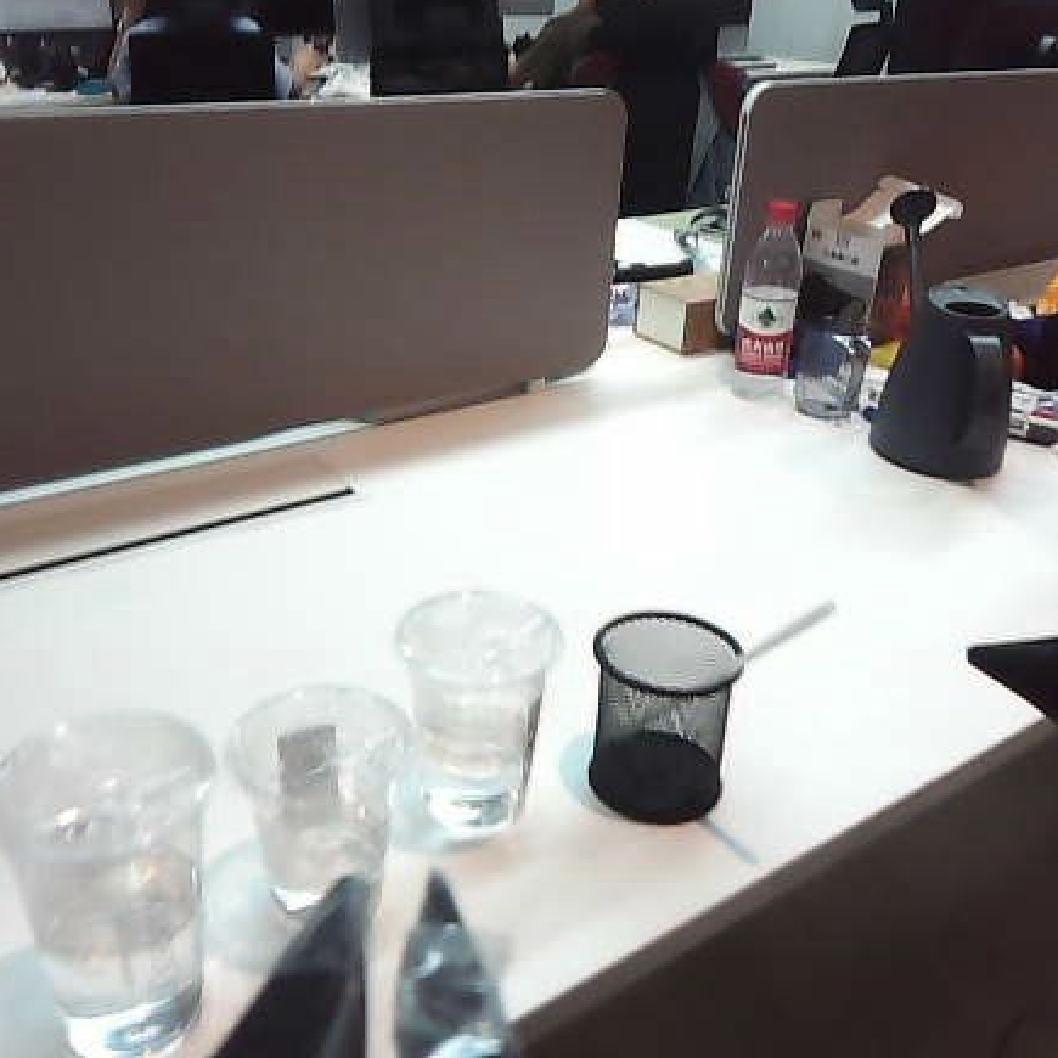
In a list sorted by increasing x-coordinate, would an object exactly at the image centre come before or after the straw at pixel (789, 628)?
before
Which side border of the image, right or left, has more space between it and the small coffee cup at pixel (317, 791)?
right
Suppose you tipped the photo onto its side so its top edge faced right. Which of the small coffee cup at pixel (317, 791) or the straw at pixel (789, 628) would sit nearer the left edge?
the small coffee cup
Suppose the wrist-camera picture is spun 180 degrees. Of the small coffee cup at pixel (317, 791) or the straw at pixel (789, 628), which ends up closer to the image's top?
the small coffee cup
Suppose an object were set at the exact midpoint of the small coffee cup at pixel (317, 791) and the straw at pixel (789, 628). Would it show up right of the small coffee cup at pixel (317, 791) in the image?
yes
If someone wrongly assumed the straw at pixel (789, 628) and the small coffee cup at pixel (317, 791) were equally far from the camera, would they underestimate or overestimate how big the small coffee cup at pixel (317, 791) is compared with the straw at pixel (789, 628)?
overestimate
